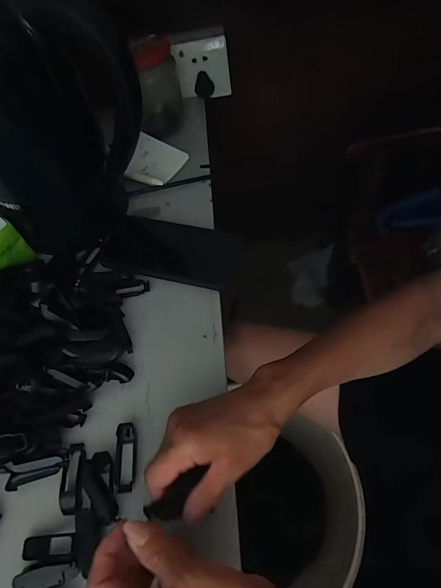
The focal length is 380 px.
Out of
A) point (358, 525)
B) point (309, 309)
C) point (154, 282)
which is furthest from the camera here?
point (309, 309)

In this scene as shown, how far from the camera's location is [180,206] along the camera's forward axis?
495 mm

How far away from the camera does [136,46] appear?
467 mm

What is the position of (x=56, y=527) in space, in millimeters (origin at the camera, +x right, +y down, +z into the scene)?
(-137, 195, 315)

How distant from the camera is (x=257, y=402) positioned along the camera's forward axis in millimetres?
295

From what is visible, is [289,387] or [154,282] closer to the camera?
[289,387]

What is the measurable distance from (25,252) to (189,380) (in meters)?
0.249

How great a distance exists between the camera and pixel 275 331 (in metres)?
0.507

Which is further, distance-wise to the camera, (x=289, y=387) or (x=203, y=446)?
(x=289, y=387)

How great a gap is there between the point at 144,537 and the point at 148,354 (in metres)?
0.170

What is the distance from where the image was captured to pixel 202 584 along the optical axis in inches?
8.70

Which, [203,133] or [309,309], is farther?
[309,309]

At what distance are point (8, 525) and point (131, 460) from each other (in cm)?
11.2

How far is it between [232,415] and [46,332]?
209 millimetres

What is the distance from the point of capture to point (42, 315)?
383mm

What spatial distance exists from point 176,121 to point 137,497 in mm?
504

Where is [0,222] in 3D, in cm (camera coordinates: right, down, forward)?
(-23.8, -7.7, 40.8)

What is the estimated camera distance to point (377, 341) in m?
0.341

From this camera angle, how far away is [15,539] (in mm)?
313

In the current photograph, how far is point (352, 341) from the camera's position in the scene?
1.120 ft

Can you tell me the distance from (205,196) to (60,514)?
1.241 feet

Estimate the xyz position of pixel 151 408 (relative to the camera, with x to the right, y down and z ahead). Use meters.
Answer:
(-0.066, 0.110, 0.361)

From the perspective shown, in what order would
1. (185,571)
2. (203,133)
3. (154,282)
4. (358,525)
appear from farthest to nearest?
(203,133) > (358,525) > (154,282) > (185,571)
